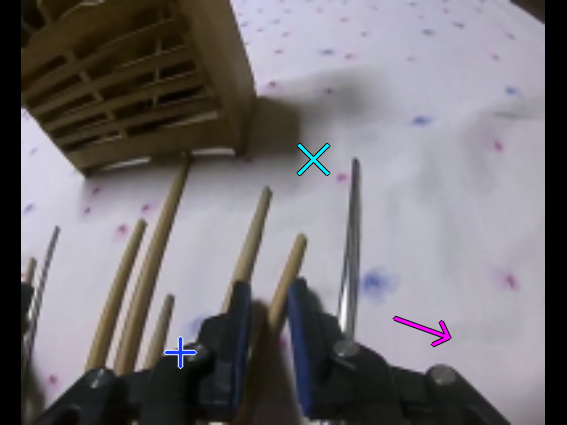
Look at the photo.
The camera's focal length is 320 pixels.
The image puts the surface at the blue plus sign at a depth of 73 millimetres.
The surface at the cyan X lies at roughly 170 millimetres from the camera.
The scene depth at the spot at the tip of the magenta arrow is 102 millimetres.
